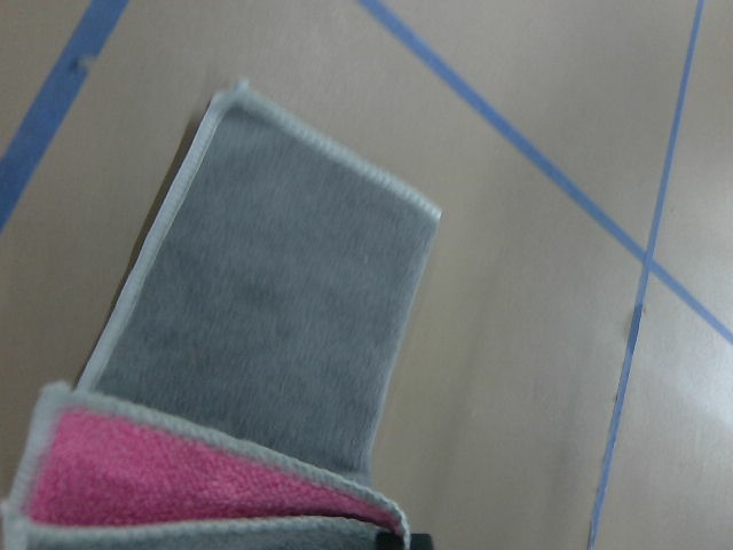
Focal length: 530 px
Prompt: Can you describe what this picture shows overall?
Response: A grey cloth with a paler stitched edge lies flat, and a pink cloth with grey edging is partly in view at the lower left. Straight blue lines cross the pale brown surface around them. The picture is slightly blurry, and light reflects off the surface on the right.

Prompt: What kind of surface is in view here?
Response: It is a smooth, slightly shiny beige or light brown surface marked with blue lines.

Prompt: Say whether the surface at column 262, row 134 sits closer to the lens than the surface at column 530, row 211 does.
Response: yes

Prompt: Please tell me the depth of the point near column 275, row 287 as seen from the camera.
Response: 22.6 cm

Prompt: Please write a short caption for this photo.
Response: Grey and pink cloths on a beige surface with blue lines.

